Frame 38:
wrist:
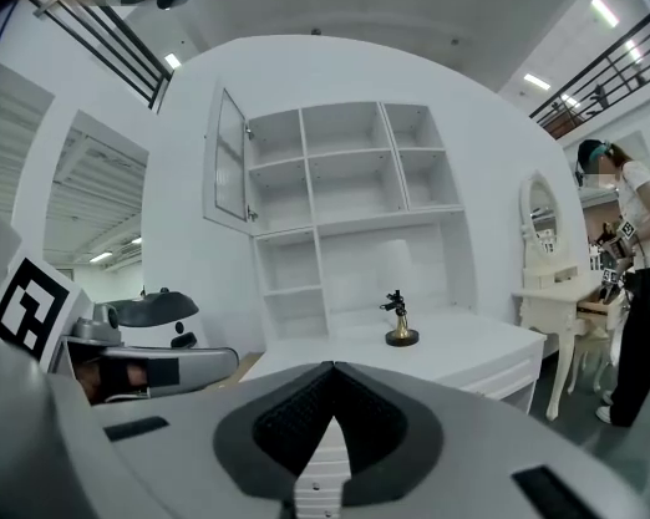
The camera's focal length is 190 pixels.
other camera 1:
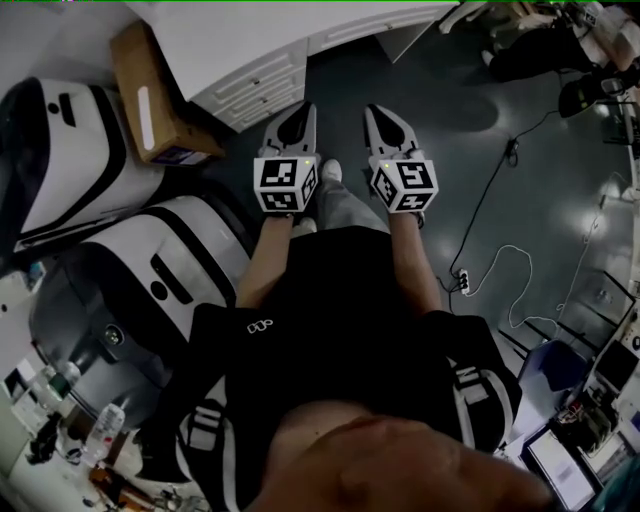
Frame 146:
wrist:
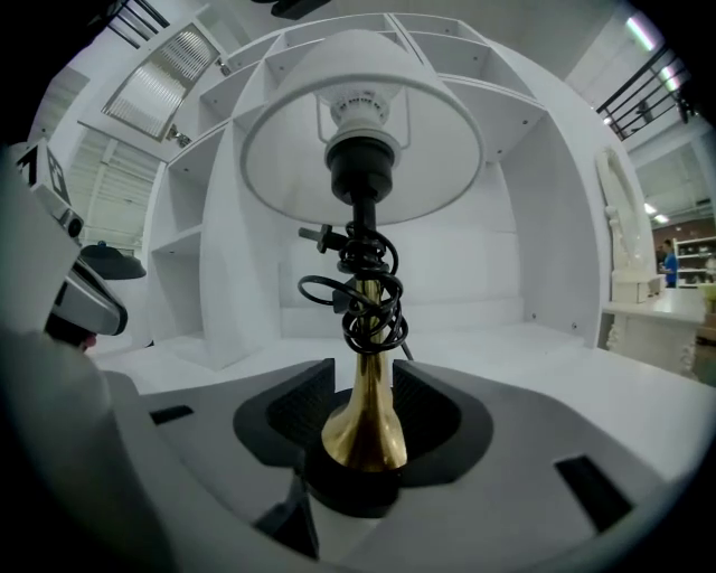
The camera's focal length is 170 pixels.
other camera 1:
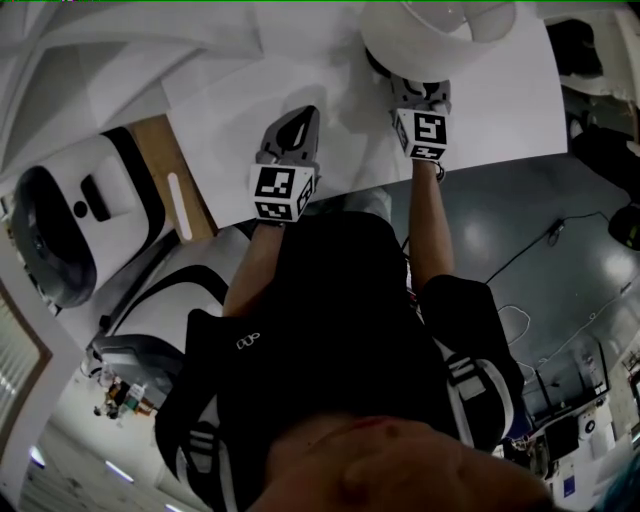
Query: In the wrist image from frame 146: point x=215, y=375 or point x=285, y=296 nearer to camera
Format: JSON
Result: {"value": "point x=215, y=375"}
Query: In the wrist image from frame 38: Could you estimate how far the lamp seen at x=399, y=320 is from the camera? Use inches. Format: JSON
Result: {"value_in": 27.0}
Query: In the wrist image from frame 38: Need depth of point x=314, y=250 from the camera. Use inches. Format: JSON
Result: {"value_in": 41.8}
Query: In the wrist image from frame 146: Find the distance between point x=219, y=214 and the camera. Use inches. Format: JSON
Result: {"value_in": 10.1}
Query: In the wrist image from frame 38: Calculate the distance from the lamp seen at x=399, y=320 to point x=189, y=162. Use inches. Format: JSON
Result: {"value_in": 70.3}
